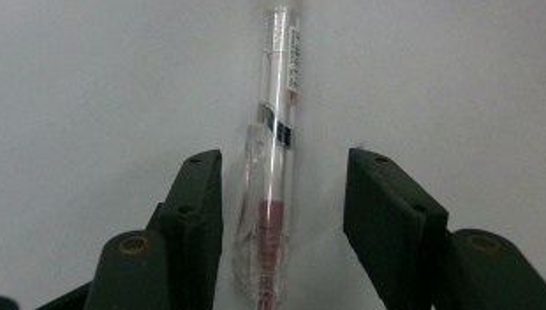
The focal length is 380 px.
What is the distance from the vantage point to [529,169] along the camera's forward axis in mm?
127

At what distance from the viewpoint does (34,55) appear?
0.399 ft

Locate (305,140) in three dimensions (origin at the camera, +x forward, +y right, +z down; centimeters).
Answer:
(12.3, 1.0, -0.5)

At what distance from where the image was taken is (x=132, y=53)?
0.124 m

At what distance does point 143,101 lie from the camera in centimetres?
12.2

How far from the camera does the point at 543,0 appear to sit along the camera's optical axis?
0.450 ft

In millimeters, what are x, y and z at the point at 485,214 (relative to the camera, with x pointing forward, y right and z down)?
(123, 67, 19)

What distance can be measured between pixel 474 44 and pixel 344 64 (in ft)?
0.149

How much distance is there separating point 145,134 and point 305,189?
54 mm

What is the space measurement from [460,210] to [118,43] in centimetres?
12.3

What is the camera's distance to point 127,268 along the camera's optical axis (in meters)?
0.059

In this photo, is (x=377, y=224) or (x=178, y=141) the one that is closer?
(x=377, y=224)

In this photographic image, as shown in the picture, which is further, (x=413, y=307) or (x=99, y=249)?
(x=99, y=249)

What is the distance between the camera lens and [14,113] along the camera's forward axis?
0.118 meters

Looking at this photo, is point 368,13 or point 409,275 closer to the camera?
point 409,275

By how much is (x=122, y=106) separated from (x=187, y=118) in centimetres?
2.2

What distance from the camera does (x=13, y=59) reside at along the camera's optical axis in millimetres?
121

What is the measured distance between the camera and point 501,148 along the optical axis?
127 millimetres

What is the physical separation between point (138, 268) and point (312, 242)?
0.068 m

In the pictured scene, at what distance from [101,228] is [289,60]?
7.7 centimetres

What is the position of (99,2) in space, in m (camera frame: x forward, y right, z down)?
(0.126, -0.059, -0.052)
